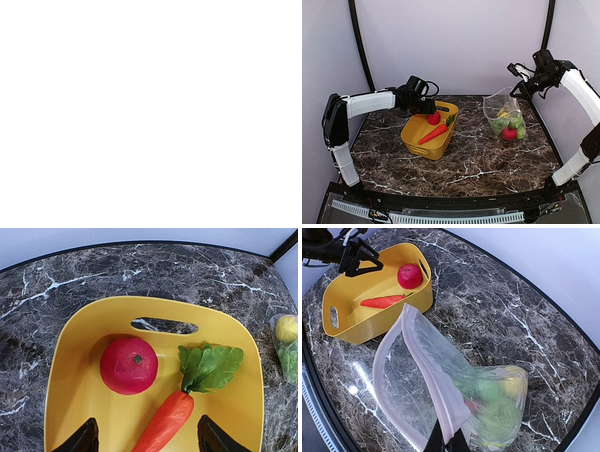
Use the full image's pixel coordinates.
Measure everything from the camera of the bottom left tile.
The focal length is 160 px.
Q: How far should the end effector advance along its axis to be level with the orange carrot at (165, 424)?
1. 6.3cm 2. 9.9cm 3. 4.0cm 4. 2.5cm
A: 1
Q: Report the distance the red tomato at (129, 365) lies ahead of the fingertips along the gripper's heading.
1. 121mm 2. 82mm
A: 2
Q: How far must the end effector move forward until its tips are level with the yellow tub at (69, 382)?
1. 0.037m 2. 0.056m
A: 2
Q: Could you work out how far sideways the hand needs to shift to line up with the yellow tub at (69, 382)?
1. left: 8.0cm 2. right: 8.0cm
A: 1
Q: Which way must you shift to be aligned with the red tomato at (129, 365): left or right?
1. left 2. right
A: 1
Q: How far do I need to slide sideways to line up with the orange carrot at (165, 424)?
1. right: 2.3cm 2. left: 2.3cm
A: 1
